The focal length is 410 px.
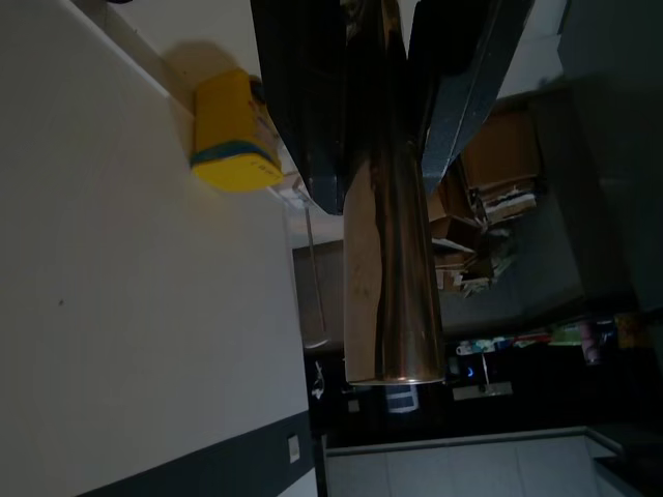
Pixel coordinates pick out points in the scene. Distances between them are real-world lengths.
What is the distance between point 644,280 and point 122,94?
1.177 metres

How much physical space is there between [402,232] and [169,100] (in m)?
1.050

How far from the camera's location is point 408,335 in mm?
67

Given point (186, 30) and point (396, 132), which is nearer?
point (396, 132)

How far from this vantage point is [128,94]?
83.8 cm

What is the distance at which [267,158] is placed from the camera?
1003mm

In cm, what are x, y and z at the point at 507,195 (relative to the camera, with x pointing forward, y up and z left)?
(131.1, 19.7, -55.9)

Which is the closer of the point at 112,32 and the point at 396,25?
the point at 396,25

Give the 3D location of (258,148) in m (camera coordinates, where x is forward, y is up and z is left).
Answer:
(0.973, 0.257, 0.178)

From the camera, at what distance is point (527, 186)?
4.221 feet

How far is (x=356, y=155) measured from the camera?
0.077 m

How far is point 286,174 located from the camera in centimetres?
154.2

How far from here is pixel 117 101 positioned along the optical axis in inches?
31.65

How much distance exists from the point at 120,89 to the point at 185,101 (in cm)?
21.8

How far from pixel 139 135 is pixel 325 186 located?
892 millimetres

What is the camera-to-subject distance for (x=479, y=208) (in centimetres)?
138.1

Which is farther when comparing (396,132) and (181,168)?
(181,168)

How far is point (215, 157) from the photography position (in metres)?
0.966

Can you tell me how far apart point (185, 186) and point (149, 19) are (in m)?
0.359

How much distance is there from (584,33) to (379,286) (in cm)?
114.2

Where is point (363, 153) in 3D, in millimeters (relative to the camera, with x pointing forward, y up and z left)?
(76, 19, -6)
